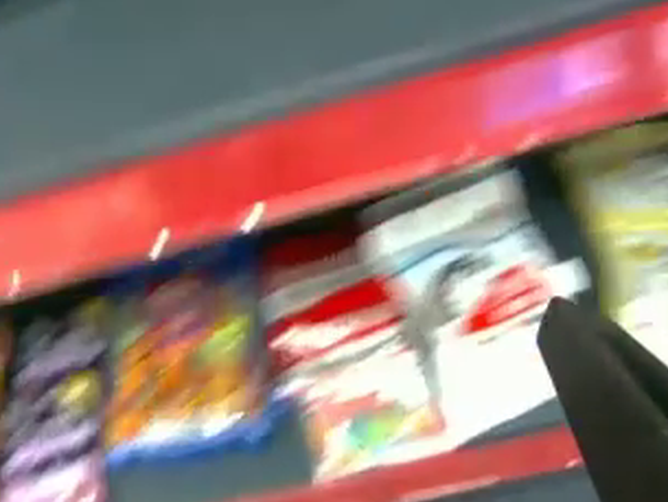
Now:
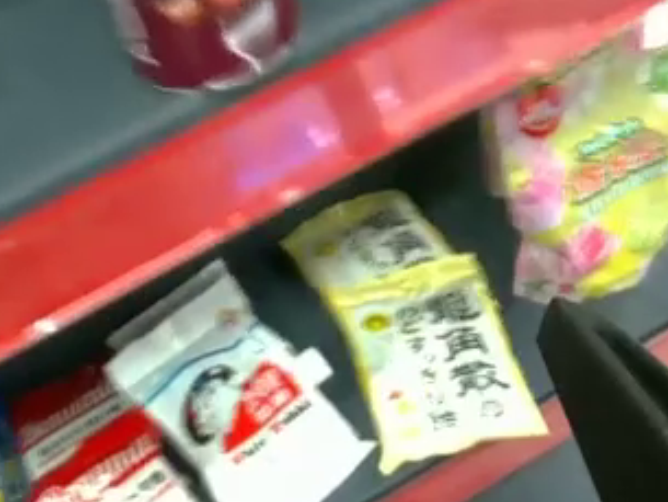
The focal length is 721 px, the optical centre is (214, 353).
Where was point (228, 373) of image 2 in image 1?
[480, 266]
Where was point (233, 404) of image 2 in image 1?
[477, 295]
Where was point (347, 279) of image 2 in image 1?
[622, 204]
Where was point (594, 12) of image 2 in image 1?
out of view
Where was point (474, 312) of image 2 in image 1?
out of view
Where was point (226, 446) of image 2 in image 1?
[462, 330]
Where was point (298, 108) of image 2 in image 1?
out of view
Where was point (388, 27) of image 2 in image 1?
out of view
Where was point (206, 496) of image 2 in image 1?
[432, 370]
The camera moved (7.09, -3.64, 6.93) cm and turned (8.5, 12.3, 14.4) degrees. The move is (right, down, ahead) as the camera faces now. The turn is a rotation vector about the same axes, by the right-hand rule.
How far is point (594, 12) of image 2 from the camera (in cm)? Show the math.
Same point in image 1: out of view, so can't triangulate
Estimated depth ≈ 26.5 cm
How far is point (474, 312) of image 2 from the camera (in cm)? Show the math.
Same point in image 1: out of view, so can't triangulate
Estimated depth ≈ 62.9 cm
